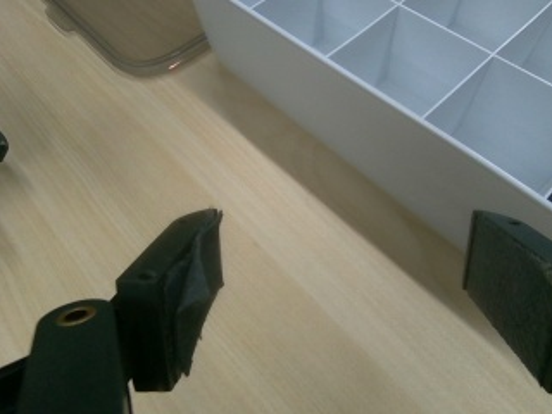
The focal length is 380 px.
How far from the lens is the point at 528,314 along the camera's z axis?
0.233 feet

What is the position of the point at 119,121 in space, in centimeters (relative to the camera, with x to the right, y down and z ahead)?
(-10.6, -5.8, 26.5)

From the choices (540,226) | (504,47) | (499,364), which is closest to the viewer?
(540,226)

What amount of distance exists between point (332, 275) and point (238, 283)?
0.049m

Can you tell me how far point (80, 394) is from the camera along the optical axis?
0.052 m

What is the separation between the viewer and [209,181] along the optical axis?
0.762 ft

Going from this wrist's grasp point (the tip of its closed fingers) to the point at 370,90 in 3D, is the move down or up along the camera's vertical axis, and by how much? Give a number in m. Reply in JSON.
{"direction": "up", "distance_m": 0.054}

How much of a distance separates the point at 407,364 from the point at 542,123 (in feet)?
0.462

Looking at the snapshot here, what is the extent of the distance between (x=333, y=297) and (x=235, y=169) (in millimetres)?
99

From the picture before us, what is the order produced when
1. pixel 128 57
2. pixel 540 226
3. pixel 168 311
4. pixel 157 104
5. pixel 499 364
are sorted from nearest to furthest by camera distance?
pixel 168 311, pixel 540 226, pixel 499 364, pixel 157 104, pixel 128 57

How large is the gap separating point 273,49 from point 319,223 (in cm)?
9.5

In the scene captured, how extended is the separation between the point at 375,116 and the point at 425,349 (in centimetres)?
11.1

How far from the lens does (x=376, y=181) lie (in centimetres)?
20.7

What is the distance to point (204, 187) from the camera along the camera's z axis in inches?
9.08

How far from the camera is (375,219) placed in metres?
0.207

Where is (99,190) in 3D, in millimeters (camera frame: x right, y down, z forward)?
(-108, -10, 239)

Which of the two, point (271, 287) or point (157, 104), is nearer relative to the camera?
point (271, 287)

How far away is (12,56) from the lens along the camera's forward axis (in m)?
0.309

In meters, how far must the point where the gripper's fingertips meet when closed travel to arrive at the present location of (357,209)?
0.104

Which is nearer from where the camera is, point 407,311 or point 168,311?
point 168,311

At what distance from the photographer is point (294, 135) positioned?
242 mm

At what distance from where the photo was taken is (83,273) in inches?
8.42

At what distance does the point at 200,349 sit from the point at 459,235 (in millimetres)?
138

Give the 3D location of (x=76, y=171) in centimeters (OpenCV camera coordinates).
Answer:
(-12.5, -2.2, 24.8)

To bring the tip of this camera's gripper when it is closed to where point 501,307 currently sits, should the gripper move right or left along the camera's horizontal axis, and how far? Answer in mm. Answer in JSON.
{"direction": "right", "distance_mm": 32}

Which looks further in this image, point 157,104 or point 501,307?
point 157,104

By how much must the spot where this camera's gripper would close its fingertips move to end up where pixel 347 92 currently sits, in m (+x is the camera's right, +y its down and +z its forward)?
(0.013, -0.057, 0.052)
